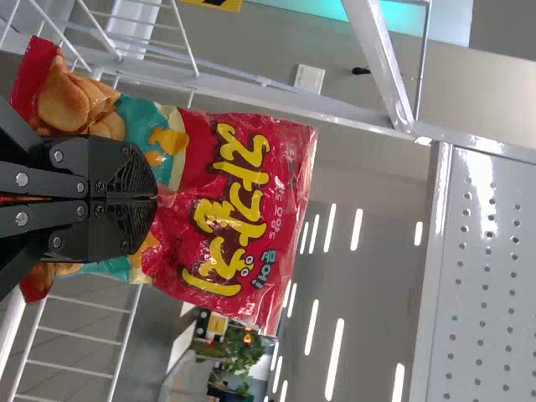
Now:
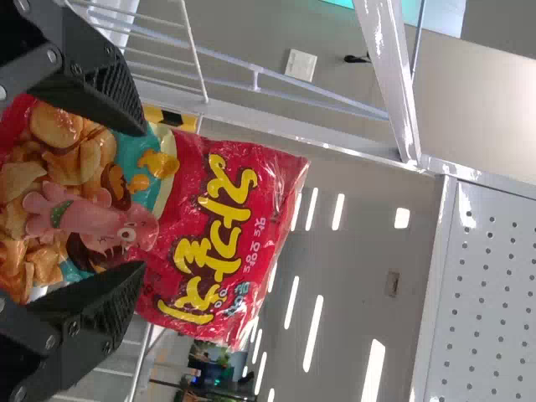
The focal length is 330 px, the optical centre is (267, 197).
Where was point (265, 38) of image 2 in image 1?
[273, 54]
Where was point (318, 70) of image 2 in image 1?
[326, 83]
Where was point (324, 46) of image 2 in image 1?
[330, 60]
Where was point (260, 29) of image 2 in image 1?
[267, 46]
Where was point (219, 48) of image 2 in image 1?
[229, 65]
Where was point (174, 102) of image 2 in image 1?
[167, 78]
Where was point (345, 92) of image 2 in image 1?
[353, 103]
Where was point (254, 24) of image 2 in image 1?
[262, 42]
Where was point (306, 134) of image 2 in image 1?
[296, 104]
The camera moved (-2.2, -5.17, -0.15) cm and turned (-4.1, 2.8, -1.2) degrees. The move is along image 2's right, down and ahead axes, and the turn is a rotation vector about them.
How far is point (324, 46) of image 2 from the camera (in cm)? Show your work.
In image 1: (330, 60)
Lens distortion: small
Corrected for the turn = (330, 60) rotated by (4.1, -2.8, 1.2) degrees = (318, 34)
Shift in y = 34 - 46 = -12 px
Pixels from centre = 34 - 197 = -163 px
Depth = (focal length * move down - pixels from centre * move ahead) / shift = (330 * (-5.17) - (-163) * (-0.15)) / (-12) = (-1706.1 - 24.45) / (-12) = -1730.55 / (-12) = 144.2 cm
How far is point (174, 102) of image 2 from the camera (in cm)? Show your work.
In image 1: (167, 78)
Lens distortion: small
Corrected for the turn = (167, 78) rotated by (4.1, -2.8, 1.2) degrees = (149, 46)
Shift in y = 46 - 102 = -56 px
Pixels from centre = 46 - 197 = -151 px
Depth = (focal length * move down - pixels from centre * move ahead) / shift = (330 * (-5.17) - (-151) * (-0.15)) / (-56) = (-1706.1 - 22.65) / (-56) = -1728.75 / (-56) = 30.9 cm
